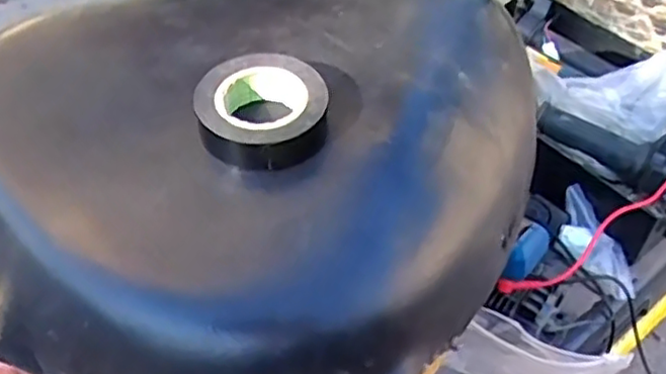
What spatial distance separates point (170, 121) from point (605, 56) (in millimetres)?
603

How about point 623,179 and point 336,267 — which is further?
point 623,179

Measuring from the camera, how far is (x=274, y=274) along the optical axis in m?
0.262

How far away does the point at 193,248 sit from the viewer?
0.268m

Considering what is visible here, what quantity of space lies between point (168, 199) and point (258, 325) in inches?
2.66

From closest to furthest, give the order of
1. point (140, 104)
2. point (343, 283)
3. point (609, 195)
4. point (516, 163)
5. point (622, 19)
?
point (343, 283), point (140, 104), point (516, 163), point (609, 195), point (622, 19)

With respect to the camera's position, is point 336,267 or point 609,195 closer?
point 336,267

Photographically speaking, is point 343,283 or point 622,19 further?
point 622,19

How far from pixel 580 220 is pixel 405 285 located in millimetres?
436

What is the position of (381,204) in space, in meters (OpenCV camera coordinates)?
(0.020, 0.007, 0.285)

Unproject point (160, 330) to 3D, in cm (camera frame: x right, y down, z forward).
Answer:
(-6.3, 5.2, 24.8)

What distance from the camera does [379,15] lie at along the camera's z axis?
349 millimetres

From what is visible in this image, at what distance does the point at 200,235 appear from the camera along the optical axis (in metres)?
0.271

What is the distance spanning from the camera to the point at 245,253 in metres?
0.266

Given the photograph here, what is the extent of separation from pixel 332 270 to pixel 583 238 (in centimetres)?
45.1

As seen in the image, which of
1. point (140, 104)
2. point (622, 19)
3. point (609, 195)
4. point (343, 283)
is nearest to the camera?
point (343, 283)

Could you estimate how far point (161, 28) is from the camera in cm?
36.2

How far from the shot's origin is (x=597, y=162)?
2.199 feet

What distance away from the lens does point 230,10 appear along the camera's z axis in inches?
14.58

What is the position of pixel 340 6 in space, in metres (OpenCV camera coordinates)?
(0.004, -0.094, 0.355)

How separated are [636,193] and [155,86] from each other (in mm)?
507

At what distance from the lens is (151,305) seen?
9.95 inches

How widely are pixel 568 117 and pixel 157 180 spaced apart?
0.497 meters
